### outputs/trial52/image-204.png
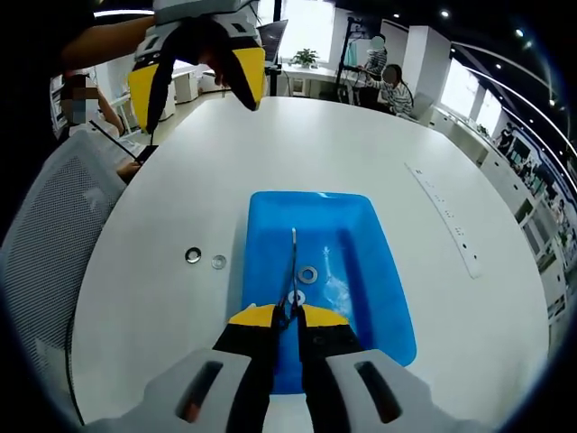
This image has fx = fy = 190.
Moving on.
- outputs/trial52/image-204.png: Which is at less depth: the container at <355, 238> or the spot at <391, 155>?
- the container at <355, 238>
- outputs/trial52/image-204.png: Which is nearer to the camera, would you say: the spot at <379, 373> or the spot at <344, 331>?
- the spot at <379, 373>
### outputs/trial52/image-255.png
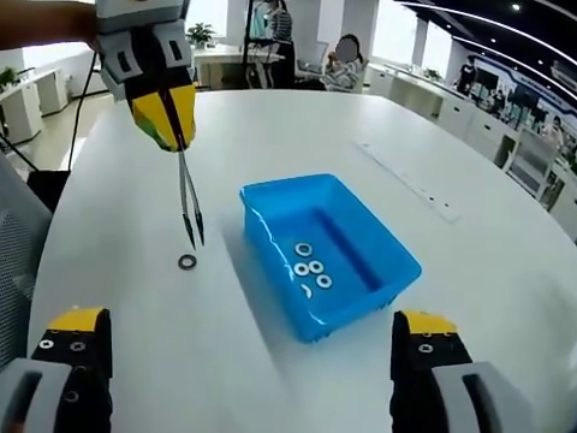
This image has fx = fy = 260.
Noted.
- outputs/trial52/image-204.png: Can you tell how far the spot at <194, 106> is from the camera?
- 277 cm
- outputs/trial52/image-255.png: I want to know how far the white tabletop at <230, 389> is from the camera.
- 16 cm
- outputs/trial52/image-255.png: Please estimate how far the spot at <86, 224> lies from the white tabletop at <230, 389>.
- 26 cm
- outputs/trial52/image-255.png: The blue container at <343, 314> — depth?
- 17 cm
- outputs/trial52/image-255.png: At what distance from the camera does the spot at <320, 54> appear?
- 297 cm
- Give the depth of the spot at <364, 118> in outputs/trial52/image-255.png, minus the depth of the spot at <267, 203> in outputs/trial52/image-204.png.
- 54 cm
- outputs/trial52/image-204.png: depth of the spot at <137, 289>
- 15 cm
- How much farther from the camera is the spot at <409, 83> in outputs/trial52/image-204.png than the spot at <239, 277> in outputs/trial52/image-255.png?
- 223 cm
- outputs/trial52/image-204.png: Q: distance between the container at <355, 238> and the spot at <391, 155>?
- 30 cm
